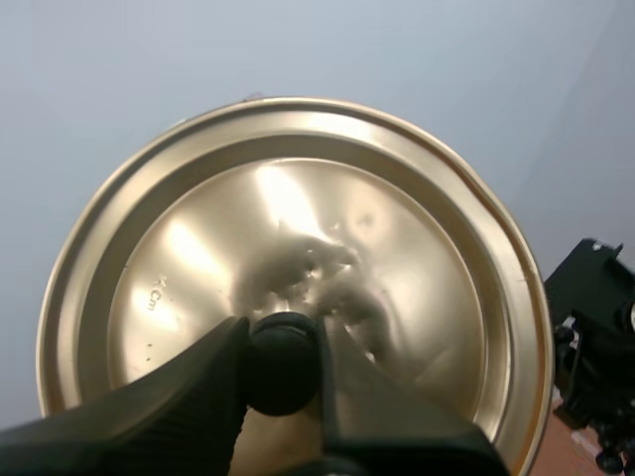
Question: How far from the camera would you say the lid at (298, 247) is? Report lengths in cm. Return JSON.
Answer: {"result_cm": 14.3}

